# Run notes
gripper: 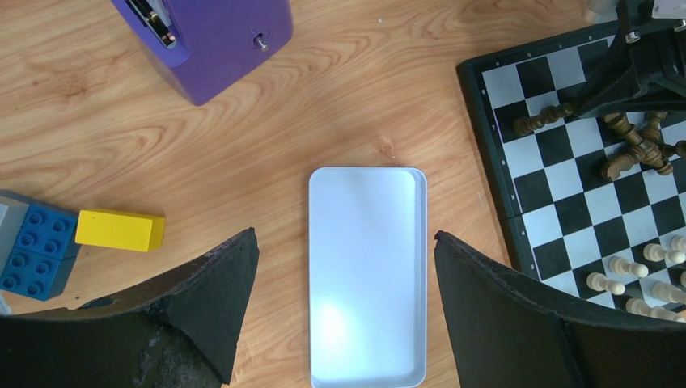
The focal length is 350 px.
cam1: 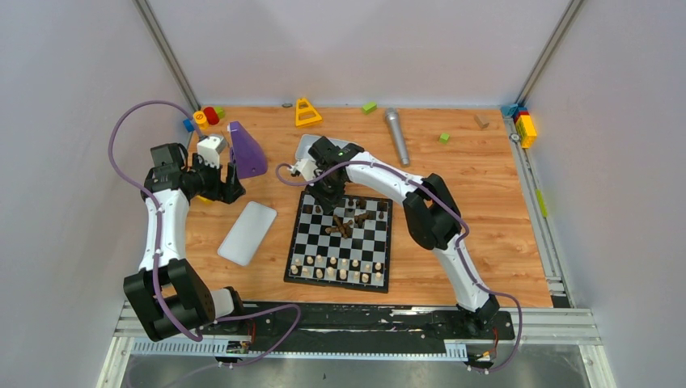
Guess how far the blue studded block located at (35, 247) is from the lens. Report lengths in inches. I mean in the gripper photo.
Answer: 9.9 inches
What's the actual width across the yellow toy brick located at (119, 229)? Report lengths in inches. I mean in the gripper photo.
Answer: 1.1 inches
